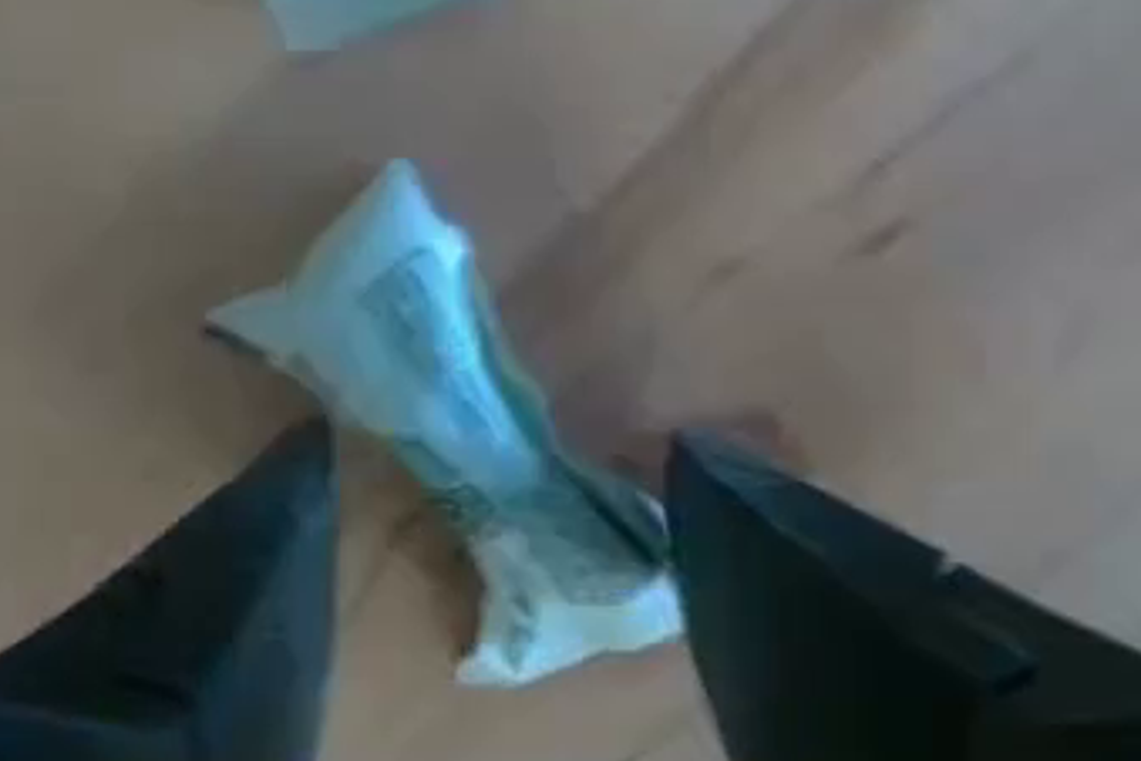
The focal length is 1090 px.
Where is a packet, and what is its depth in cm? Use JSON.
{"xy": [462, 432], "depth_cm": 10.0}
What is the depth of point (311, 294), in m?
0.101
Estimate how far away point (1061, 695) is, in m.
0.058
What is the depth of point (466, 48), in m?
0.103
